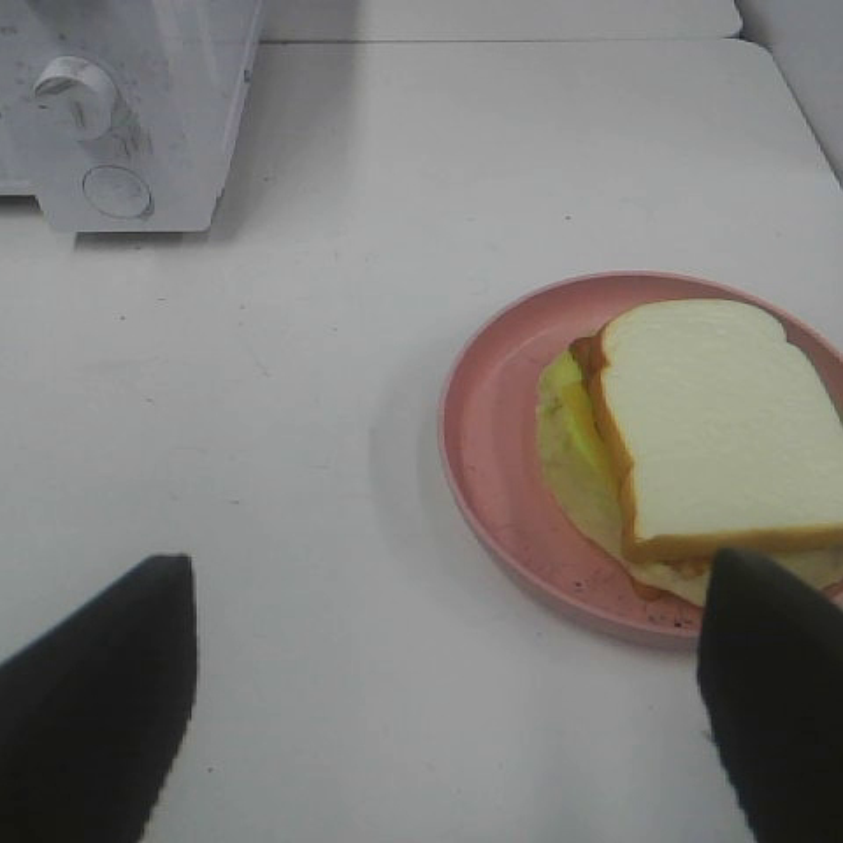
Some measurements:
Prompt: How far is it, along the gripper's heading, from the fingertips to the pink plate at pixel (496, 455) (centimetres)? Roughly is fine. Return JSON.
Response: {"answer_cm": 28}

Prompt: Is 18 cm more than the distance from the fingertips to the sandwich at pixel (733, 432)? Return JSON.
Response: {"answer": false}

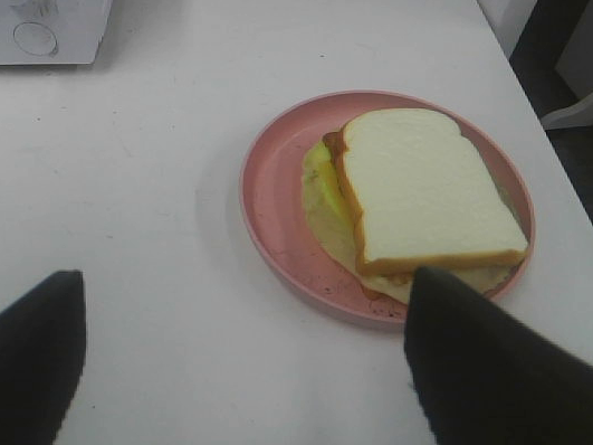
Prompt: How far is it, along the gripper's heading, from the fingertips to the pink plate at pixel (269, 202) (centimetres)? Roughly is fine. Return JSON.
Response: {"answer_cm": 29}

Prompt: Is 59 cm more than the distance from the fingertips to the sandwich at pixel (426, 198)? Return JSON.
Response: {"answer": true}

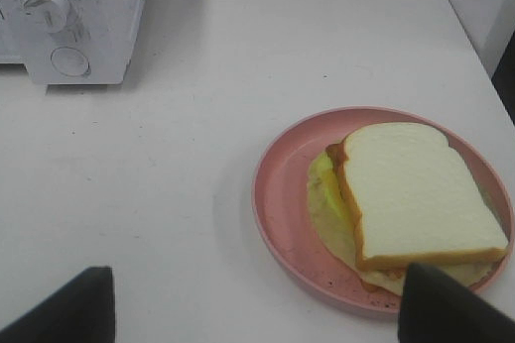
Prompt: How far is it, along the gripper's heading, from the fingertips to the microwave at pixel (78, 14) (centimetres)? Roughly is fine. Return JSON.
Response: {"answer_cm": 37}

Prompt: Is 60 cm more than the distance from the fingertips to the pink plate at pixel (272, 202)? Return JSON.
Response: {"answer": true}

